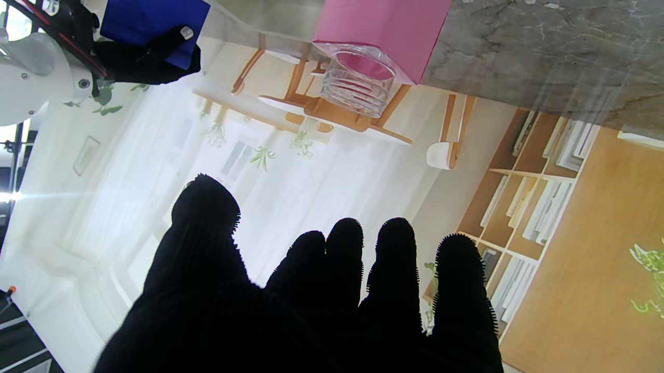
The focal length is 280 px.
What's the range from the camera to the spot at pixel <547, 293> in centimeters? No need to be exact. 37
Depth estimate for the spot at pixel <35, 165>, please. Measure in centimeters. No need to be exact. 107
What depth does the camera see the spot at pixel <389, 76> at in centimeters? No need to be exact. 18
